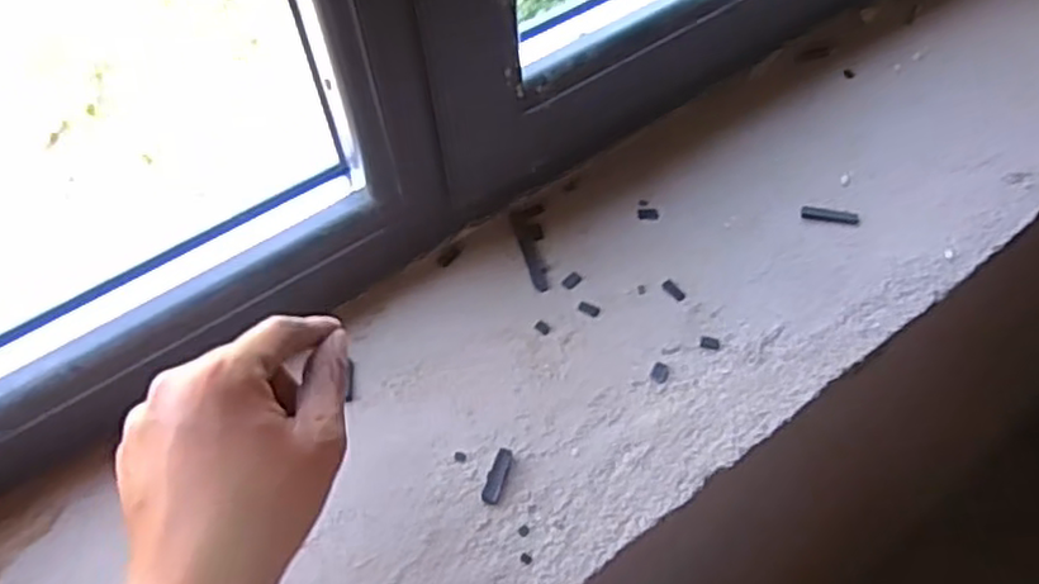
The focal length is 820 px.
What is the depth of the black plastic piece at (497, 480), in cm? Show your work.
Edges: (507, 448), (488, 505)
Actual size ≈ 3.4 cm
Apparent size = sqrt((507 - 488)^2 + (505 - 448)^2) = 60 px
Distance from the camera = focal length * actual size / apparent size = 820 * 3.4 / 60 = 46.5 cm
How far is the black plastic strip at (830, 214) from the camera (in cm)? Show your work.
Edges: (800, 211), (860, 220)
Actual size ≈ 4.3 cm
Apparent size = sqrt((860 - 800)^2 + (220 - 211)^2) = 61 px
Distance from the camera = focal length * actual size / apparent size = 820 * 4.3 / 61 = 57.8 cm
